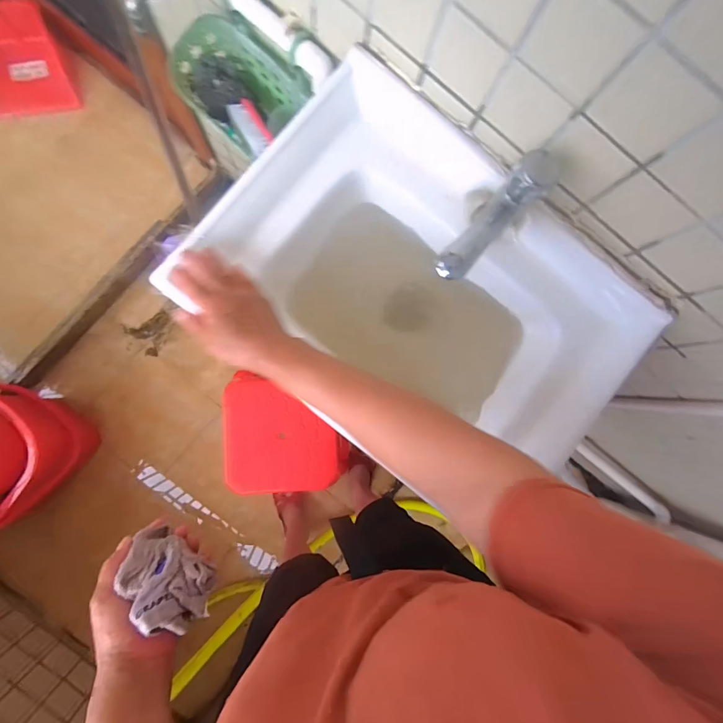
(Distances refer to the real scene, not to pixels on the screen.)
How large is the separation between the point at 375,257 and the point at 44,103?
1314 mm

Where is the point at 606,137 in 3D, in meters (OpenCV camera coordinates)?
(0.225, -0.206, 0.346)

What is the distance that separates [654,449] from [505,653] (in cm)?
84.9

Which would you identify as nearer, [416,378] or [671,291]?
[671,291]

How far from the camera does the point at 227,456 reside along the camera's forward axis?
863 mm

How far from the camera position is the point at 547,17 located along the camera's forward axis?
0.992 ft

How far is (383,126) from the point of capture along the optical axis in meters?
0.47

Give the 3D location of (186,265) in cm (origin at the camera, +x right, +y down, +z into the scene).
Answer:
(-18.5, -10.2, 39.8)

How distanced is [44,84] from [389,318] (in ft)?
4.56

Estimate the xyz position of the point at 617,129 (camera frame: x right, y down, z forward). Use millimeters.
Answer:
(227, -206, 333)

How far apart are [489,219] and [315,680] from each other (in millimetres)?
406

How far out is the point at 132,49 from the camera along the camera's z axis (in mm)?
539

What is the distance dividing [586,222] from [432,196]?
189 mm

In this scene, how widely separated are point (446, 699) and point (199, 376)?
115.1cm

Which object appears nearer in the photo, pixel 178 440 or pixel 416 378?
pixel 416 378

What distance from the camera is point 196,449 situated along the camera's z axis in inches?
45.50

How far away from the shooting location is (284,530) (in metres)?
1.13

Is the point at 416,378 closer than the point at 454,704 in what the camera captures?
No

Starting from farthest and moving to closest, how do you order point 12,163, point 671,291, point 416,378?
1. point 12,163
2. point 416,378
3. point 671,291

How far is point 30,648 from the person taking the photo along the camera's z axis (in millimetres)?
965

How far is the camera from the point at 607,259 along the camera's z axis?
1.476 ft

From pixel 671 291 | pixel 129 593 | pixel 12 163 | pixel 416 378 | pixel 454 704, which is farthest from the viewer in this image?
pixel 12 163

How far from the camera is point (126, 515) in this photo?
1.13 metres
